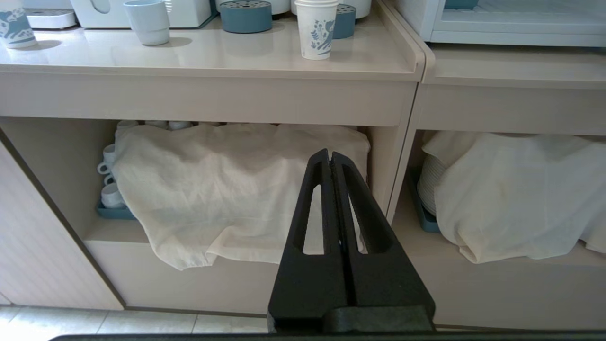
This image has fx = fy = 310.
Which would the camera see as farther away: the cream cloth located at column 227, row 189 or the cup located at column 316, row 28?
cream cloth
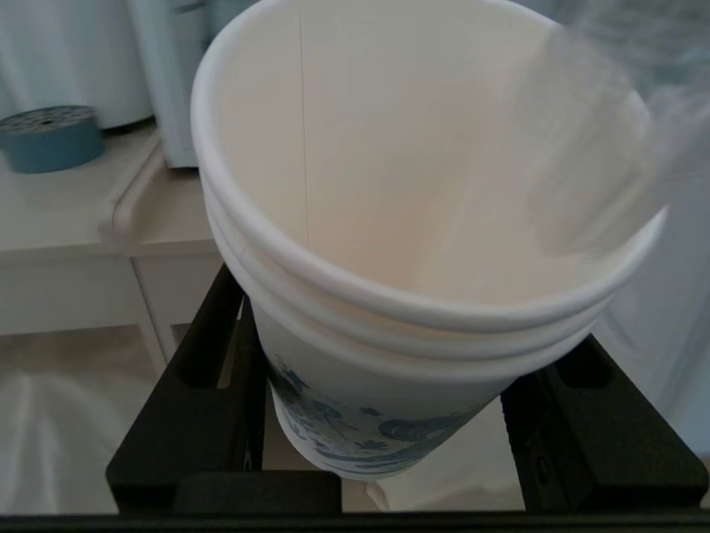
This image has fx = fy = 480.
Which would the camera see as farther away: pixel column 5, row 483 or pixel column 693, row 200?
pixel column 5, row 483
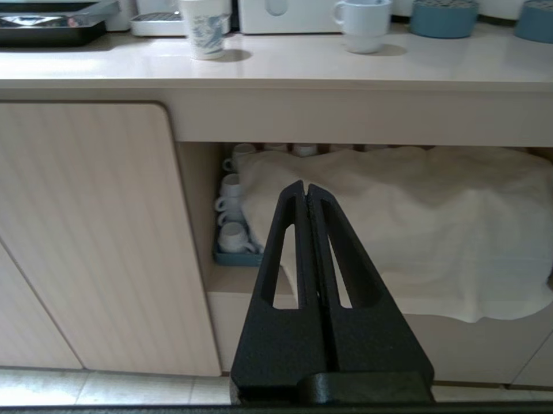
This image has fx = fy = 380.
Which would the camera see as farther away: pixel column 39, row 211 or pixel column 413, row 159?
pixel column 413, row 159
